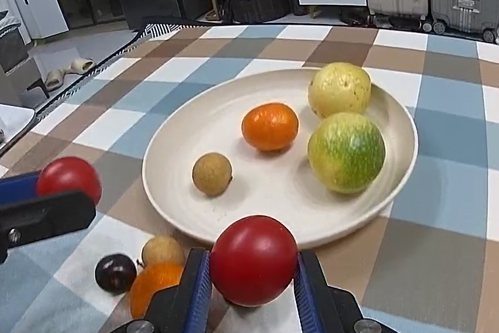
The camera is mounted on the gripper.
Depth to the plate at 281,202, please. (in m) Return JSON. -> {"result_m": 0.248}
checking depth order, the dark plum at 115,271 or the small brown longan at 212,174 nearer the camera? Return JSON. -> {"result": "dark plum"}
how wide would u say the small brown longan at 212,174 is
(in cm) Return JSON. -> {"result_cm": 2.9}
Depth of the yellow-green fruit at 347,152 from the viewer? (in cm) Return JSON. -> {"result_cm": 20.9}
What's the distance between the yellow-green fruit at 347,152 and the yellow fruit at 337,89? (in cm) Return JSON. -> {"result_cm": 7.7}
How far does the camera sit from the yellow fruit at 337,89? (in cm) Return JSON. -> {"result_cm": 26.6}
